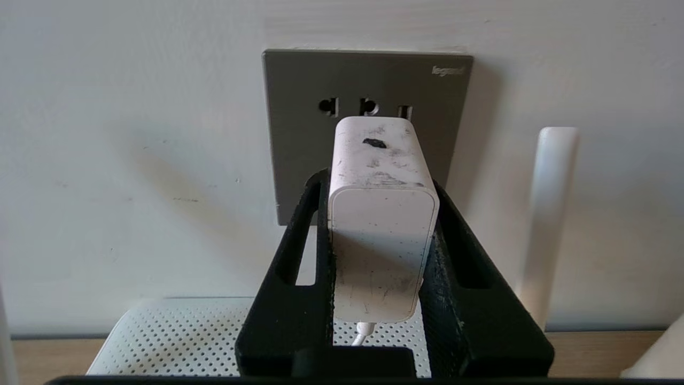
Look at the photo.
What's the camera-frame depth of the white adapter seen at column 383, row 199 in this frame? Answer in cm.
9.2 centimetres
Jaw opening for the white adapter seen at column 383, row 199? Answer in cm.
2.9 centimetres
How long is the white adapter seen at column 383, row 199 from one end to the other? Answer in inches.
2.8 inches
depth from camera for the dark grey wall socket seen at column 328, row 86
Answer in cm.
15.1 centimetres
